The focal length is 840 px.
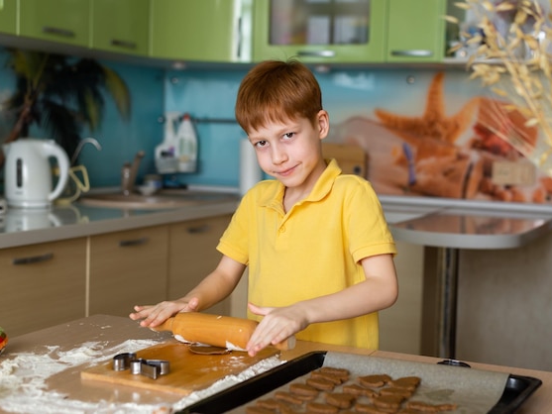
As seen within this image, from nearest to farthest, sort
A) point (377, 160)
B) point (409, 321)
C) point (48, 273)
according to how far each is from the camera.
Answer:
point (48, 273), point (409, 321), point (377, 160)

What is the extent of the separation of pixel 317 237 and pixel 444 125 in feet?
6.41

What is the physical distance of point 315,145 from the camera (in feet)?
4.93

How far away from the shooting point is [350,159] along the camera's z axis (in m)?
3.42

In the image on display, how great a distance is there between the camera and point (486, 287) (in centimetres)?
326

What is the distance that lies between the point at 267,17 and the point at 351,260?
1.97m

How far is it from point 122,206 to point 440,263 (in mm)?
1127

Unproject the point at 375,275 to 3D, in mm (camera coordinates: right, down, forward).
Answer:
(165, 115, 1388)

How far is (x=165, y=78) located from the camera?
3816mm

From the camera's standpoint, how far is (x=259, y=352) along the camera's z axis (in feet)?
4.10

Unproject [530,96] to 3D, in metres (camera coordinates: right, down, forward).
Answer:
(0.24, -0.10, 0.77)

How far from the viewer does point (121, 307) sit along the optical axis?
2.61 meters

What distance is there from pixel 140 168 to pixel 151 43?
2.04 ft

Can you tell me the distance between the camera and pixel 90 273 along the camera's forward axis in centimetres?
247

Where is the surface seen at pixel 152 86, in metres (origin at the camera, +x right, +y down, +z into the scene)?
(-0.55, -0.54, 3.73)

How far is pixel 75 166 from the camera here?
3256mm

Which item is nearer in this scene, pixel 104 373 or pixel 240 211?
pixel 104 373

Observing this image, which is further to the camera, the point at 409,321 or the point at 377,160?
the point at 377,160

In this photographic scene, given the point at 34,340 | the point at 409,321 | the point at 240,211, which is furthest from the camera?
the point at 409,321

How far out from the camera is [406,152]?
3.40 m

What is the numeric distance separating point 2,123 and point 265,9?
1.11m

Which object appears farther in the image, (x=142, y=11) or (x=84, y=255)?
(x=142, y=11)

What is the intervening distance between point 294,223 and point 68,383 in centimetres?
58
